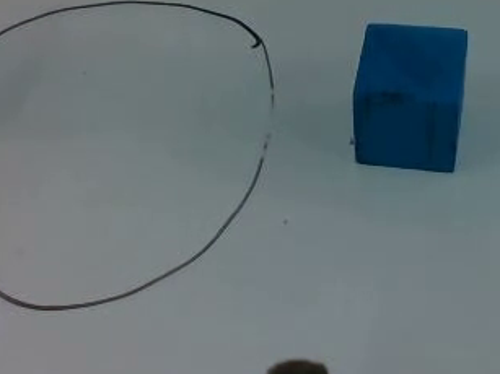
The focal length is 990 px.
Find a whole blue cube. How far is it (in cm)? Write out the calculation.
Pixel: (407, 103)
Endpoints: (402, 167), (413, 26)
Apparent span = sqrt((413 - 402)^2 + (167 - 26)^2) = 141 px
Actual span: about 6.7 cm
Distance = focal length * actual span / apparent span = 990 * 6.7 / 141 = 47.0 cm
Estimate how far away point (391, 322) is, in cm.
42.3
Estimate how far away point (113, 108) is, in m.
0.515
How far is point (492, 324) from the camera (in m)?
0.421
